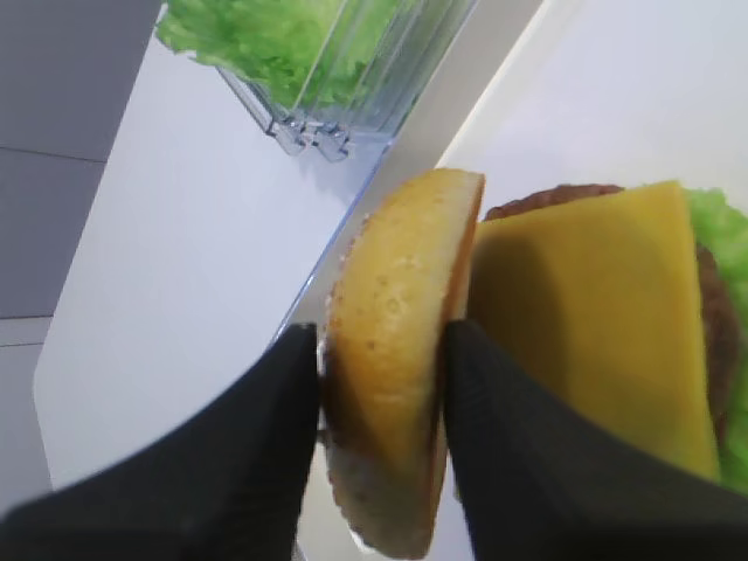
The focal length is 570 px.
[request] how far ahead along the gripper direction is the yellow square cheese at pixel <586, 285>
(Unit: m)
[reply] 0.040 metres.
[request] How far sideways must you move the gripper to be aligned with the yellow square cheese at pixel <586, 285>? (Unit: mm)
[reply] Right: 57 millimetres.
